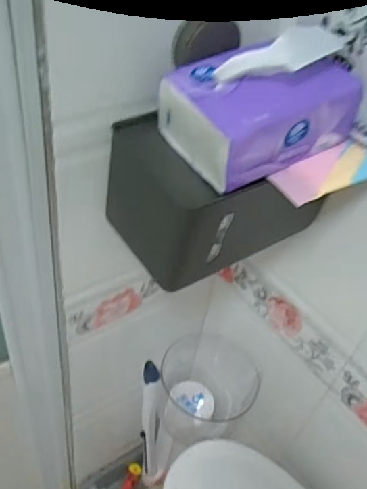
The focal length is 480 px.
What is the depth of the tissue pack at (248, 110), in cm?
39.7
